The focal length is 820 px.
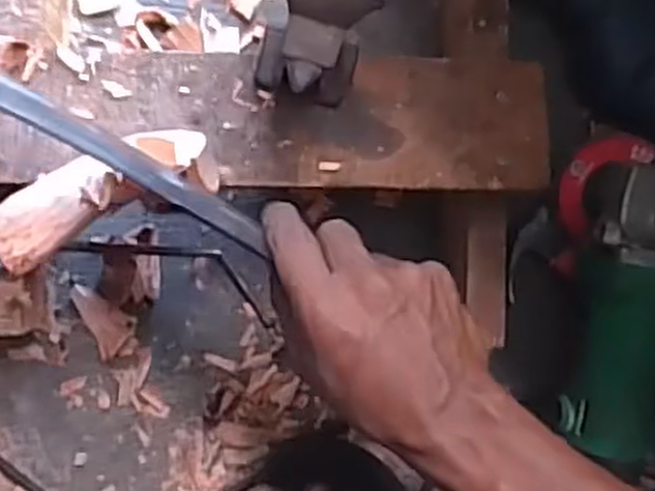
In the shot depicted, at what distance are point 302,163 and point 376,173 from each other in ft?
0.14

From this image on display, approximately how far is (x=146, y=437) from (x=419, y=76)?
30.7cm

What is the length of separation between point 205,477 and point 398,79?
301 mm

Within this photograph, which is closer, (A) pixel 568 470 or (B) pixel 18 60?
(A) pixel 568 470

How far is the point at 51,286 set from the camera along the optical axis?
564mm

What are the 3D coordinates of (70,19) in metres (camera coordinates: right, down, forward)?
(-0.180, -0.158, 0.566)

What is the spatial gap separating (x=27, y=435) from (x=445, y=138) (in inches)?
13.54

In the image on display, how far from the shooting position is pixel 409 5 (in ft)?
2.00

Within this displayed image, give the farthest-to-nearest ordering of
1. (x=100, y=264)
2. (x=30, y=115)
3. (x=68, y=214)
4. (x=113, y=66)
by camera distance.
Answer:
(x=100, y=264), (x=113, y=66), (x=68, y=214), (x=30, y=115)

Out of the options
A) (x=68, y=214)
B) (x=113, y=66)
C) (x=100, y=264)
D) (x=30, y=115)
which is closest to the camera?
(x=30, y=115)

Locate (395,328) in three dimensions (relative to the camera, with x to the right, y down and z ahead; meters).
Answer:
(0.032, 0.039, 0.394)

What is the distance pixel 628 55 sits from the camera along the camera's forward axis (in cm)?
56.2

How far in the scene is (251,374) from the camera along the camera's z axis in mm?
581

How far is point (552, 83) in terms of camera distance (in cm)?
61.0

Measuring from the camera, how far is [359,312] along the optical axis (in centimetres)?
39.0

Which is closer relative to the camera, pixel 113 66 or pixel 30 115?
pixel 30 115

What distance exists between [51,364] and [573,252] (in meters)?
0.37

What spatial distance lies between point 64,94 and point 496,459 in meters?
0.30

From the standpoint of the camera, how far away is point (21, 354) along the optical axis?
561 mm

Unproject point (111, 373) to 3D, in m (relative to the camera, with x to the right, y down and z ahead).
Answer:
(-0.149, 0.087, 0.571)

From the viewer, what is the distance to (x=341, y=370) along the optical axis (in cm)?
39.2

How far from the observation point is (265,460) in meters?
0.58

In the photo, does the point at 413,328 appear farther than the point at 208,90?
No
